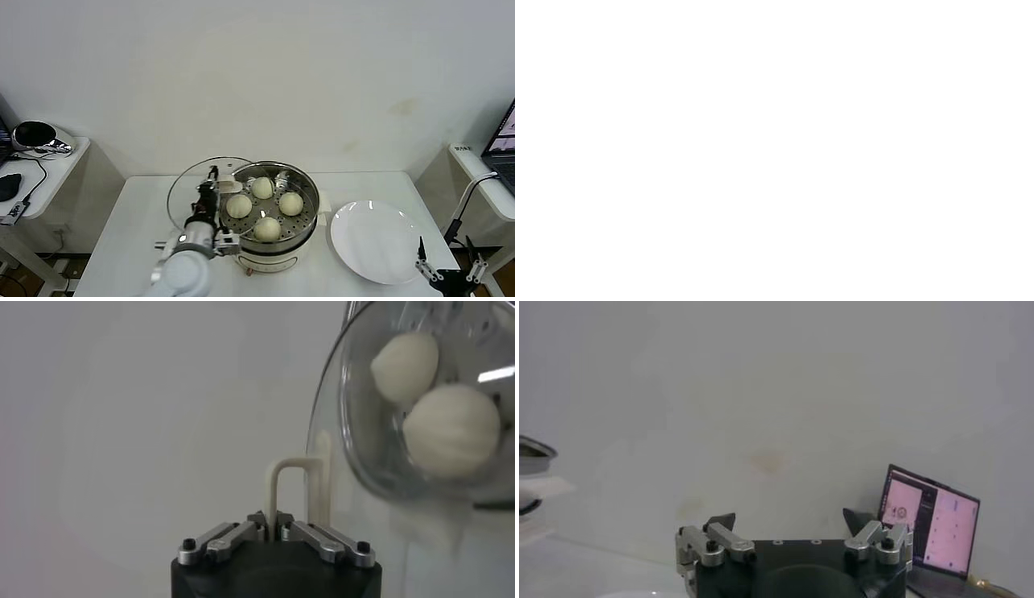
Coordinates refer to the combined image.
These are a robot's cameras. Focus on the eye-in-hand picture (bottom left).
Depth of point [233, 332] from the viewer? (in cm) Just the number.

51.1

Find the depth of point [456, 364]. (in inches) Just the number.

9.4

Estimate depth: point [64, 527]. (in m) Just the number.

0.496

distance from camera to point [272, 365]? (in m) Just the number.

0.520

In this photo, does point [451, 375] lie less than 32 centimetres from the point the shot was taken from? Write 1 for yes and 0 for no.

1

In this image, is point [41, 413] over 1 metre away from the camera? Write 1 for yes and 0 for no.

0

